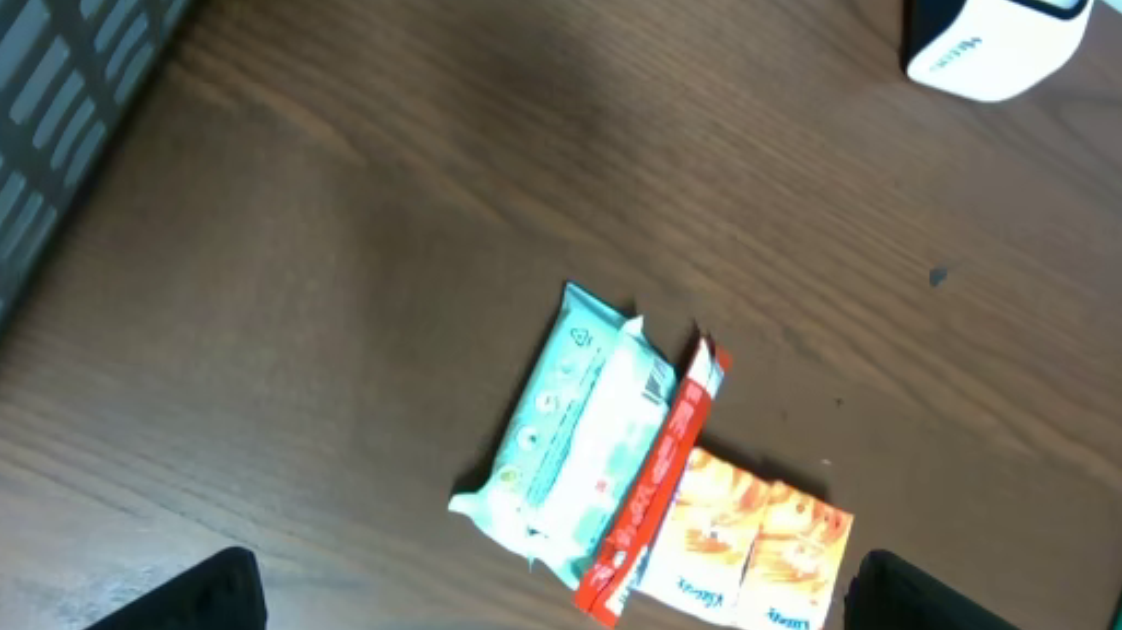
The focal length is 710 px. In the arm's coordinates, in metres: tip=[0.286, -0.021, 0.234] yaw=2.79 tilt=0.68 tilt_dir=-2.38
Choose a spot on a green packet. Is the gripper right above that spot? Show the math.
Green packet: pixel (595, 401)
Going straight down, the gripper lands at: (368, 482)
Error right in the image ≈ 0.101 m
Error up in the image ≈ 0.038 m
Image right, in the arm's axes = (cos(yaw), sin(yaw)) = (cos(2.79), sin(2.79)) = (-0.939, 0.344)
Image up, in the arm's axes = (-sin(yaw), cos(yaw)) = (-0.344, -0.939)
Move = error right × image right + error up × image up = 0.101 × (-0.939, 0.344) + 0.038 × (-0.344, -0.939) = (-0.108, -0.001) m
Goal = tip + move = (0.286, -0.021) + (-0.108, -0.001) = (0.178, -0.022) m
Distance to move = √((-0.108)² + (-0.001)²) = 0.108 m
Lined up (within 0.02 m)? 0.108 ≥ 0.02, so no
